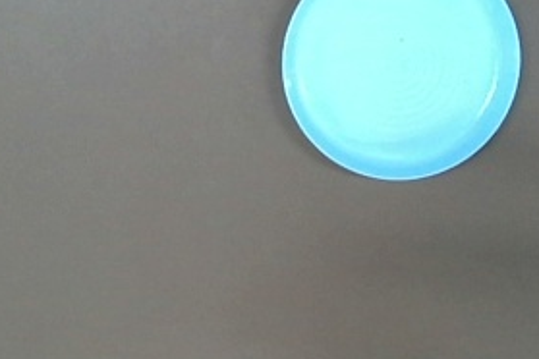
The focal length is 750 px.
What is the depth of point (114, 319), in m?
0.662
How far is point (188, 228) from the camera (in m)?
0.643
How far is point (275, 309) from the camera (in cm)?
65.0
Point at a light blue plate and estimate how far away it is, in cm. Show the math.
Pixel: (400, 47)
Edges: (283, 61), (520, 61)
Size in pixels = 520 − 283 = 237 px
Actual size ≈ 18.6 cm
Distance from the camera = focal length × actual size ÷ size in pixels = 750 × 18.6 ÷ 237 = 58.9 cm
